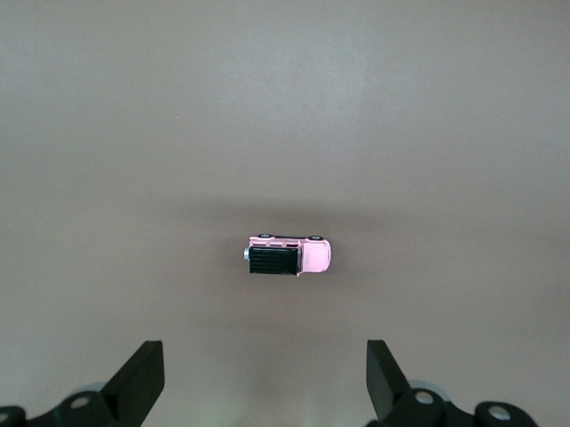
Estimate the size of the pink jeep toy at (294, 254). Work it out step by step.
Real span ≈ 12.9 cm
Endpoints: (244, 253), (329, 256)
Span in the image = √((329 - 244)² + (256 - 253)²) = 85 px
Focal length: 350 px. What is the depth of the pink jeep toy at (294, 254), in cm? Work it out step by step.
Distance = focal length · real span / span in the image = 350 · 12.9 / 85 = 53.1 cm
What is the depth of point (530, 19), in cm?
45.7
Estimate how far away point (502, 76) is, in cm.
47.6
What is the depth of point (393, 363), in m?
0.137
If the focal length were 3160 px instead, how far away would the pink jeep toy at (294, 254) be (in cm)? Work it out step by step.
Distance = focal length · real span / span in the image = 3160 · 12.9 / 85 = 479.6 cm
